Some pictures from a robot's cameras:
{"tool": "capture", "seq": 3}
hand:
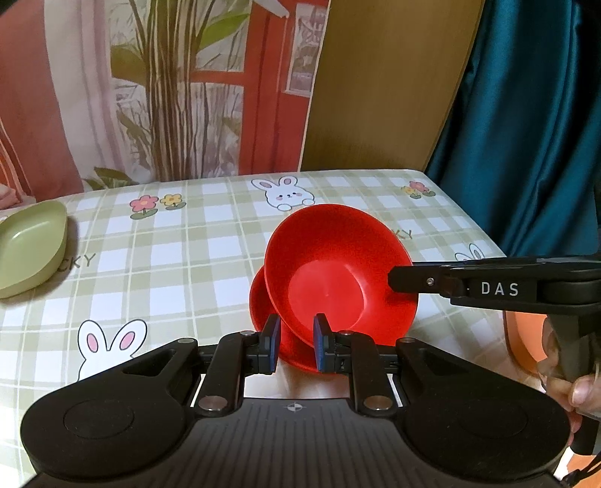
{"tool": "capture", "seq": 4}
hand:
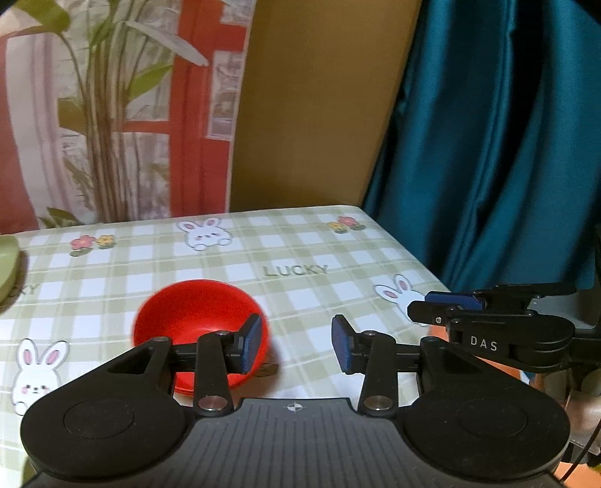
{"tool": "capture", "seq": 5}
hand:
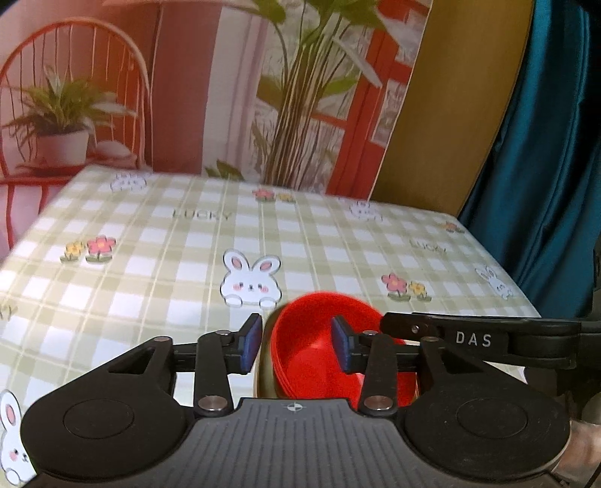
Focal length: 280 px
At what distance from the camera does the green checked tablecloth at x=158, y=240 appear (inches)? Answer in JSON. {"answer_in": 14.4}
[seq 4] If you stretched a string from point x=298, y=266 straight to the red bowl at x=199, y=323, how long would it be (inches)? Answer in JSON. {"answer_in": 6.3}
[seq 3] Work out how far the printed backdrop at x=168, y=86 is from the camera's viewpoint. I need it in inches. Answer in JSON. {"answer_in": 11.3}
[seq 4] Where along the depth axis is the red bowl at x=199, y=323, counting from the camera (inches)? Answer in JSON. {"answer_in": 9.8}
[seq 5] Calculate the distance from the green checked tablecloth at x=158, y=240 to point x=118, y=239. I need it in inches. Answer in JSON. {"answer_in": 2.5}
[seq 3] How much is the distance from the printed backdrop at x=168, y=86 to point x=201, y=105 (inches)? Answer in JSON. {"answer_in": 2.2}
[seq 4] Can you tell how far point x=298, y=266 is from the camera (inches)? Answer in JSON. {"answer_in": 14.4}
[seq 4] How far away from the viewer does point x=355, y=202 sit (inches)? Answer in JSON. {"answer_in": 22.4}
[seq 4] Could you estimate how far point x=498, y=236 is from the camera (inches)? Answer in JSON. {"answer_in": 14.9}
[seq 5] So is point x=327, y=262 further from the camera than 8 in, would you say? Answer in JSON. {"answer": true}
